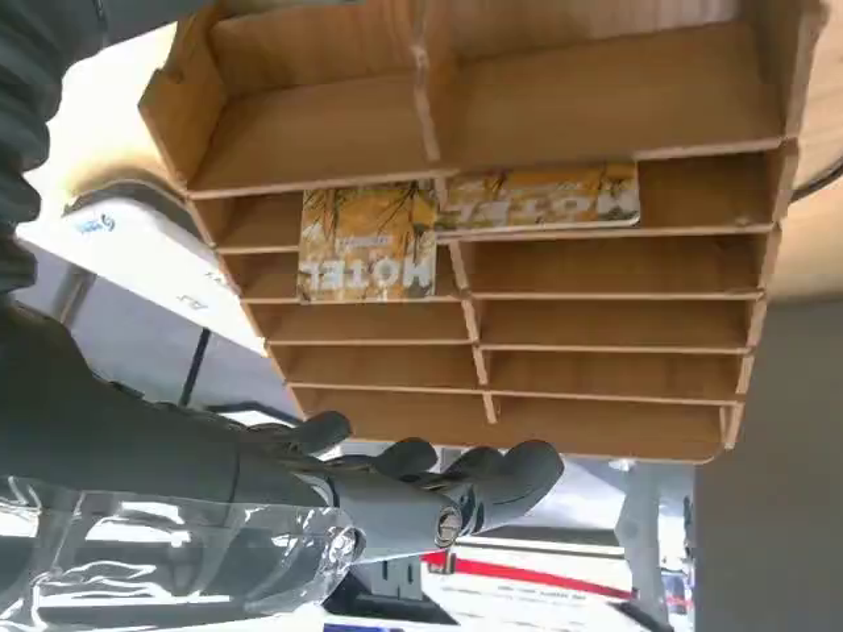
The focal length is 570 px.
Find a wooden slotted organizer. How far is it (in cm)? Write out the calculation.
Position in the image: (580, 339)
Endpoints: (203, 231), (779, 231)
Apparent size = 779 − 203 = 576 px
Real size ≈ 20.7 cm
Distance from the camera = focal length × real size ÷ apparent size = 570 × 20.7 ÷ 576 = 20.5 cm
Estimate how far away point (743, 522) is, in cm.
31.4
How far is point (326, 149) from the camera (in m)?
0.209
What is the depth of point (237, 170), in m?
0.216
